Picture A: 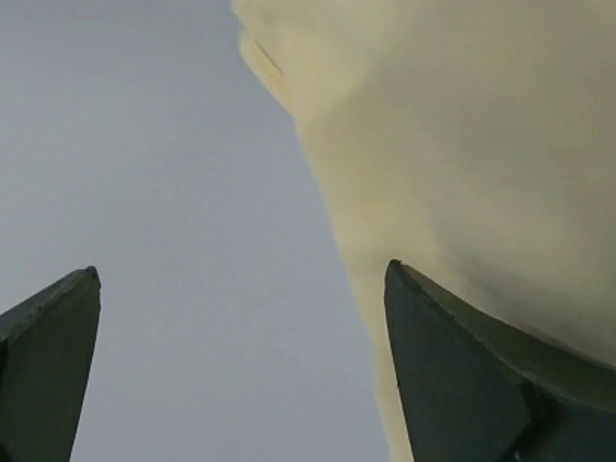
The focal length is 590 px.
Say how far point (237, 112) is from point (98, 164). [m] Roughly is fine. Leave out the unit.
0.10
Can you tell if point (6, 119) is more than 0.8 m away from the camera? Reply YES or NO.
NO.
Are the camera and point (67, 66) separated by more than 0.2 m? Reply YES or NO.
YES.
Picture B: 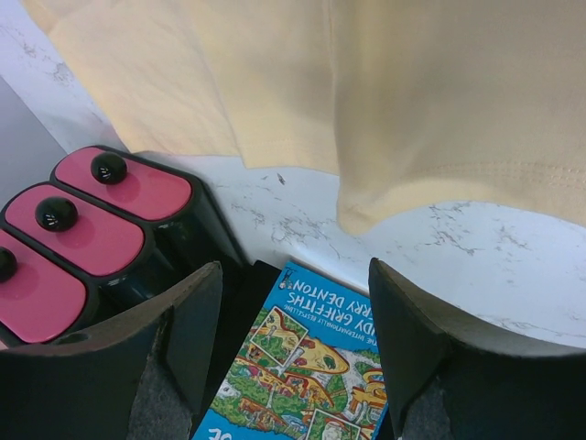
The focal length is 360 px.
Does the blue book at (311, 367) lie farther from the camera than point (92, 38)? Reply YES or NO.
YES.
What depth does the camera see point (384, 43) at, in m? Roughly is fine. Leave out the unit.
0.14
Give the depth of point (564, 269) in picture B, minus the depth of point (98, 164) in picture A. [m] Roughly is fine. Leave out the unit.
-0.20
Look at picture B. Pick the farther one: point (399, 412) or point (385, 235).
point (385, 235)
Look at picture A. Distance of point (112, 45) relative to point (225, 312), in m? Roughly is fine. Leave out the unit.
0.20
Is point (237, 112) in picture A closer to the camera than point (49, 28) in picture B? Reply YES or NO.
NO.
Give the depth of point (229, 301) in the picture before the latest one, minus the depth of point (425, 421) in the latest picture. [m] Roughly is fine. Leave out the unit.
0.32
